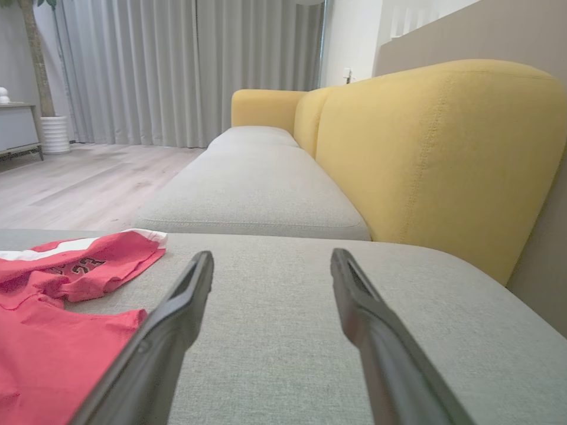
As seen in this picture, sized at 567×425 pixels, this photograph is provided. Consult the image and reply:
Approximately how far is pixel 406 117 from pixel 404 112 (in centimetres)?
2.0

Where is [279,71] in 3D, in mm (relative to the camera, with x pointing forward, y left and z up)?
(3496, 57, 1632)

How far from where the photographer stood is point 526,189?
0.592m

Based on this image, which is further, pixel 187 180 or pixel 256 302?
pixel 187 180

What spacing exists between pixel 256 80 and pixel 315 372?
12.129ft

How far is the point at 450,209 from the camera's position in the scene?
603 millimetres

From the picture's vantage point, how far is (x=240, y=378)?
21.4 centimetres

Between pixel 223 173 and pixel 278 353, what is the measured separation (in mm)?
710

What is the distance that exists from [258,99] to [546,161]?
2482 mm

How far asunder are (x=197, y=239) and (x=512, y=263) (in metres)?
0.687

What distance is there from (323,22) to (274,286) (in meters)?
3.761

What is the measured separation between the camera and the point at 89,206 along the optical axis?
61.92 inches

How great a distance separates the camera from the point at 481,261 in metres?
0.647

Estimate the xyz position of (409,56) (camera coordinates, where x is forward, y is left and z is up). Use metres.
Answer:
(1.338, -0.547, 0.679)

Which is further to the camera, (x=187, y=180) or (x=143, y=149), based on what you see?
(x=143, y=149)

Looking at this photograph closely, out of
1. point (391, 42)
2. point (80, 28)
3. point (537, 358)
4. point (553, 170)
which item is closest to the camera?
point (537, 358)

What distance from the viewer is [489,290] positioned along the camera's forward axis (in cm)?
38.8

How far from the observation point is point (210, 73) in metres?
3.448

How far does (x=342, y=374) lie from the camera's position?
22.8 centimetres

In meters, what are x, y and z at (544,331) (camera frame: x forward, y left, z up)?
(0.317, -0.290, -0.132)

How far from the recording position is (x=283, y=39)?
3.401 meters

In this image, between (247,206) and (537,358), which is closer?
(537,358)

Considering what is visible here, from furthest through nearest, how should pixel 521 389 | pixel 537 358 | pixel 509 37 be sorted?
pixel 509 37 > pixel 537 358 > pixel 521 389
